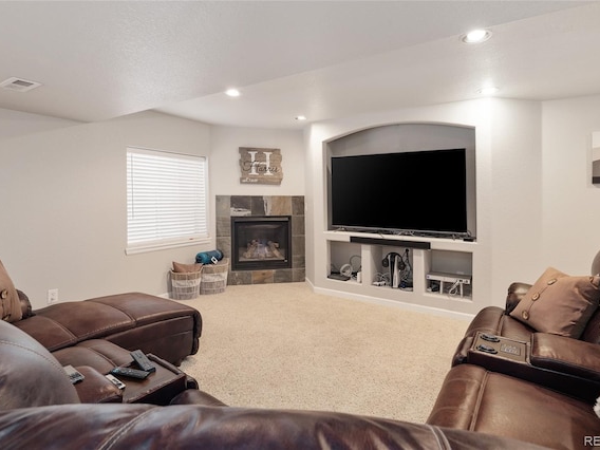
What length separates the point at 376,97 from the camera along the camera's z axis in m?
3.54

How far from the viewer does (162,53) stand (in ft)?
6.53

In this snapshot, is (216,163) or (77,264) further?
(216,163)

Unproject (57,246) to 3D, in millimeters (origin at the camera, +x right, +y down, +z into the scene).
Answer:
(-2407, 216, 3570)

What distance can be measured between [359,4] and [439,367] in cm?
243

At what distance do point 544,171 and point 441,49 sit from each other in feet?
7.01

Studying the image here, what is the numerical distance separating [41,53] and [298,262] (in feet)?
13.3

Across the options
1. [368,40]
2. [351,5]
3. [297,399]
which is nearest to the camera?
[351,5]

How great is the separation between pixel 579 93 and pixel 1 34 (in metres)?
4.49

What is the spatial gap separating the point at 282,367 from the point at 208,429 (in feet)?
7.49

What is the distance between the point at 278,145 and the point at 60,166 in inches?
111

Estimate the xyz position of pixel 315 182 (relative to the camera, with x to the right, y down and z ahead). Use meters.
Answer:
(0.22, -0.59, 4.77)

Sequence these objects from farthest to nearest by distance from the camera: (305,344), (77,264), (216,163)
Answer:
(216,163) → (77,264) → (305,344)

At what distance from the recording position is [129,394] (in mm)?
1447

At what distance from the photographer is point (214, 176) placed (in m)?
5.24

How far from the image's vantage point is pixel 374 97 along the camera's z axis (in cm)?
354

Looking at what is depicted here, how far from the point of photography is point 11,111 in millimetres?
3203

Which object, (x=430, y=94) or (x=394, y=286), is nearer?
(x=430, y=94)

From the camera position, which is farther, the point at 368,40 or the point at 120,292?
the point at 120,292

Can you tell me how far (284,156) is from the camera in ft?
17.7

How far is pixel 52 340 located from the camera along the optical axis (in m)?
2.10

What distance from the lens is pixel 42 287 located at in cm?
347

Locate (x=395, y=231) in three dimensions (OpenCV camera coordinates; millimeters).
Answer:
(1157, 83, 4145)
